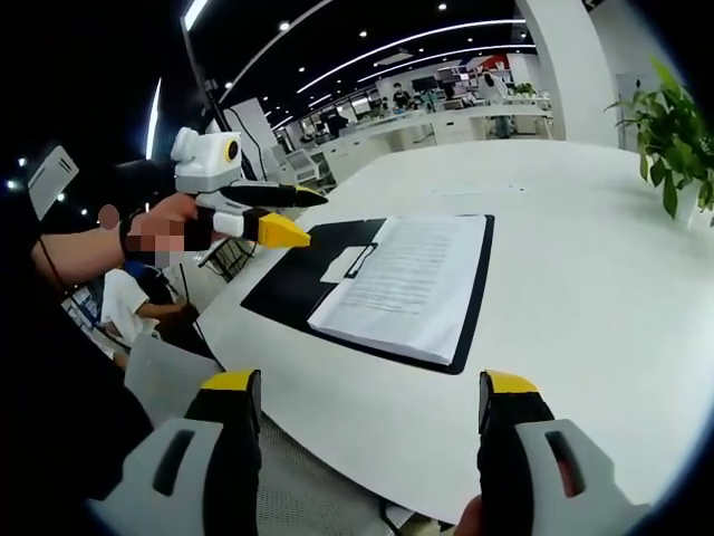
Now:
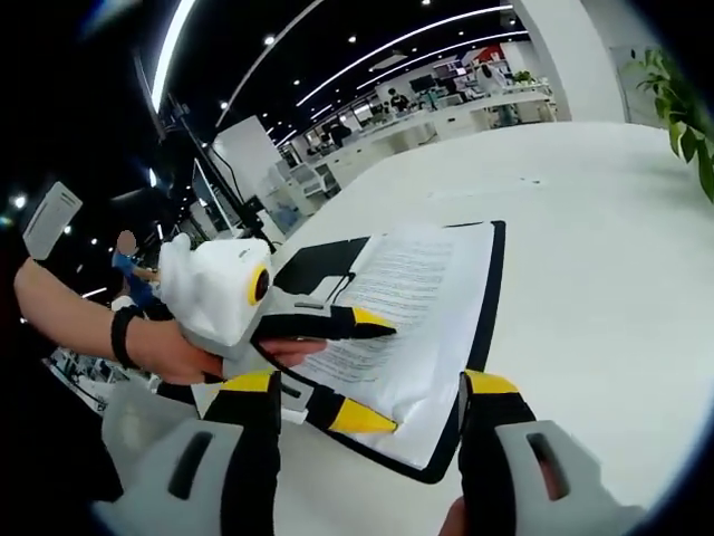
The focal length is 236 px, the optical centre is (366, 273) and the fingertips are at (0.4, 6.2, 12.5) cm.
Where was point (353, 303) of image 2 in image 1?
[373, 271]
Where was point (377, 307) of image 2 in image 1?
[391, 277]
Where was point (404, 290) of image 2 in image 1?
[413, 265]
